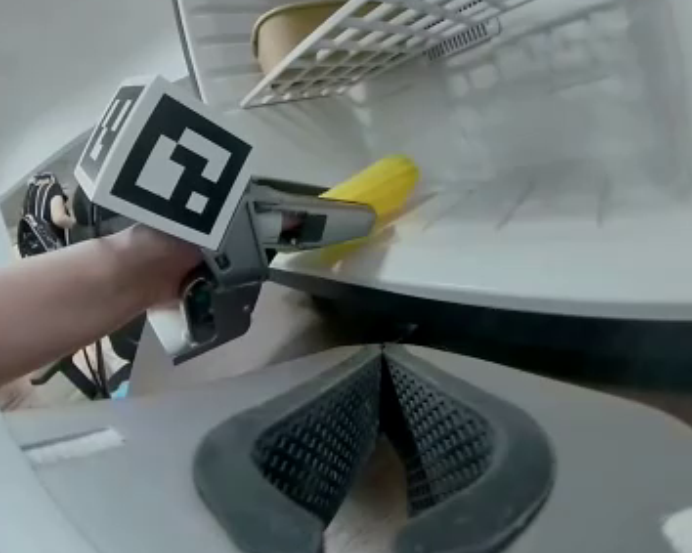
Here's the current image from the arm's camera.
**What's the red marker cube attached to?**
The marker cube is black and white, not red; it's on the hand-held gripper.

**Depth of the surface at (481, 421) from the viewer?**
7.3 cm

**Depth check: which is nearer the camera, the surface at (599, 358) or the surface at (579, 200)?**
the surface at (599, 358)

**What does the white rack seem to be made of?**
It seems to be made of white plastic or coated wire.

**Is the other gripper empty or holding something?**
Holding something

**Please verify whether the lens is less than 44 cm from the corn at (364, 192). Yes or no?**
yes

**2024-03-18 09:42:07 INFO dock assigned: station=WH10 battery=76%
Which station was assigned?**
WH10

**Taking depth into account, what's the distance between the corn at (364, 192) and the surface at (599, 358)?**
20.4 cm

